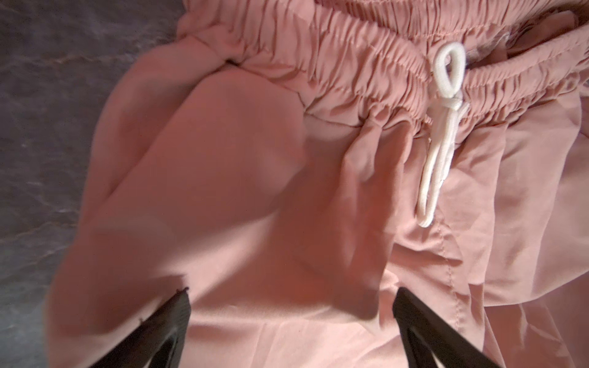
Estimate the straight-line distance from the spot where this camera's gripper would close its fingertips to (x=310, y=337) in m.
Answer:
0.063

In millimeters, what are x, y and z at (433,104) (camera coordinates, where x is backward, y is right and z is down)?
(-115, 79, -41)

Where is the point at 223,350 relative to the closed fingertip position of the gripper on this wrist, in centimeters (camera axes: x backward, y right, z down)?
(-2.0, -3.7, 3.6)

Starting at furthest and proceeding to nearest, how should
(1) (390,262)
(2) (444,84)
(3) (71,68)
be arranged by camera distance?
(1) (390,262)
(2) (444,84)
(3) (71,68)

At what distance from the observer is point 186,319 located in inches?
3.68

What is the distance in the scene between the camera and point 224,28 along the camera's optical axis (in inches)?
3.36

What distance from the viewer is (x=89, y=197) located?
8.3 centimetres

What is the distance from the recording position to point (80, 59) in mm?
82

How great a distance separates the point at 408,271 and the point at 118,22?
0.192 meters

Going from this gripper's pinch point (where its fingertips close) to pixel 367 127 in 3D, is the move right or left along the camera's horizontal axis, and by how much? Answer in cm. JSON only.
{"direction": "right", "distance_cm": 3.9}

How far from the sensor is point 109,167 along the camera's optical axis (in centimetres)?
8.3

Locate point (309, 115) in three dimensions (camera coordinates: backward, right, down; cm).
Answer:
(-10.3, 0.8, -3.1)

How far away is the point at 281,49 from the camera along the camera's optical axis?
0.090 m

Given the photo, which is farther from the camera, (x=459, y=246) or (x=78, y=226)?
(x=459, y=246)

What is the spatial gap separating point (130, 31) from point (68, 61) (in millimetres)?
25

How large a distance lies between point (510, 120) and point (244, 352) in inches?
8.87

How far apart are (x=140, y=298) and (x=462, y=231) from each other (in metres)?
0.191

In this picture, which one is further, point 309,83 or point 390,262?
point 390,262

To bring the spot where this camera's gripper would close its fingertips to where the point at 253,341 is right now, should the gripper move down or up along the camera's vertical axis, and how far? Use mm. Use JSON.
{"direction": "down", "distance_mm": 38}

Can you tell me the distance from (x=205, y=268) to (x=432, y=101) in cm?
14.2

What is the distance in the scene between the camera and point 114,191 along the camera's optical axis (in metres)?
0.081

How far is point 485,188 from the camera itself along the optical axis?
142 millimetres

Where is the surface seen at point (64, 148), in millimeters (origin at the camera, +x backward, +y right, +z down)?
(-84, -92, -13)

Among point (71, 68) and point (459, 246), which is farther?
point (459, 246)

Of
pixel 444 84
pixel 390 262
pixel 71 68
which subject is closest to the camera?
pixel 71 68

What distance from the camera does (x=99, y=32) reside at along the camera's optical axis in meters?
0.082

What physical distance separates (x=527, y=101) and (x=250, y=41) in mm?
187
